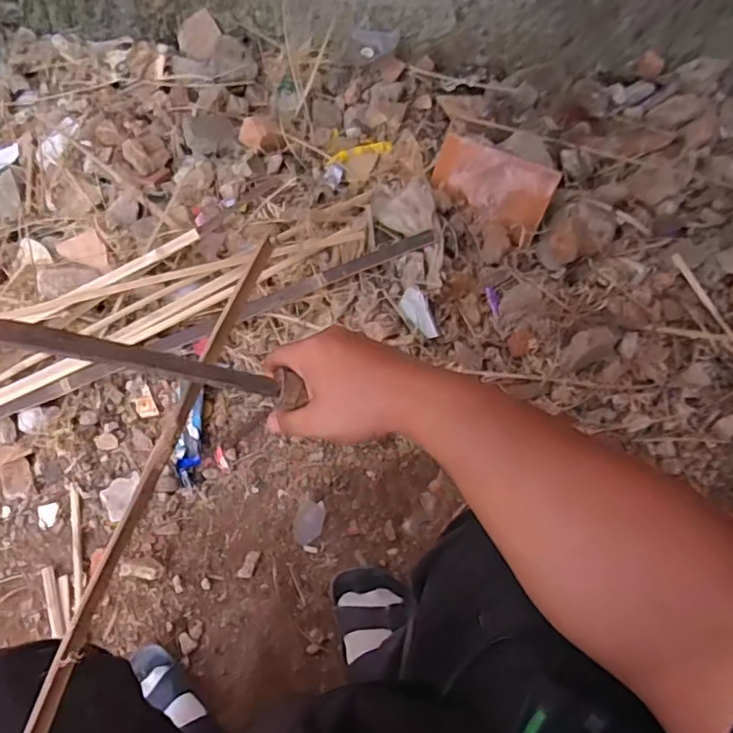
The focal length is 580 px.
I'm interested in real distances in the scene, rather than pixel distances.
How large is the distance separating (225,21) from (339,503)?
39.31 inches

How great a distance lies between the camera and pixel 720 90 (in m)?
1.29

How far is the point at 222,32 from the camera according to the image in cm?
119.6

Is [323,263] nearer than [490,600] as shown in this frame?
No

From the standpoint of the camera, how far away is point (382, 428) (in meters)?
0.41

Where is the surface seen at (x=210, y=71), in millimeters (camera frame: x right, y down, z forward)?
(-309, -567, 1155)

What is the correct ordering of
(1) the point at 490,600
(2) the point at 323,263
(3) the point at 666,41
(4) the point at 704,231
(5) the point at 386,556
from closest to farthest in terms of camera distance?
(1) the point at 490,600 → (5) the point at 386,556 → (2) the point at 323,263 → (4) the point at 704,231 → (3) the point at 666,41

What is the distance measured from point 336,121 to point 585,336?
623mm

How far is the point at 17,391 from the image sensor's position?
83.0cm

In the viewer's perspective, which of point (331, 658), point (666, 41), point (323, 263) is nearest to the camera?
point (331, 658)

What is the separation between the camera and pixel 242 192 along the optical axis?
3.353 feet

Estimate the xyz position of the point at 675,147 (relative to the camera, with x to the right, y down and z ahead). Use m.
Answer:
(0.570, -0.403, 1.205)

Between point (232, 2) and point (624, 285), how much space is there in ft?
3.00

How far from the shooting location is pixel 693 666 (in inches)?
11.75

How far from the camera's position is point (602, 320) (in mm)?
982

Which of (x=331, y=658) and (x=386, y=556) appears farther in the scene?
(x=386, y=556)

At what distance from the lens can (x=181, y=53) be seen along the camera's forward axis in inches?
48.46

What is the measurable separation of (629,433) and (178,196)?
83.9cm

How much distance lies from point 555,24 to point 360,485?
0.98 m

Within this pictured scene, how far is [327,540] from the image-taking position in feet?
2.65

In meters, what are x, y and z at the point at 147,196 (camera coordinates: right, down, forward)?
(-0.386, -0.294, 1.010)

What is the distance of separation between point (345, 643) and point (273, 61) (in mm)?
1099

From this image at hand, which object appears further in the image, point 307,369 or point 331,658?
point 331,658
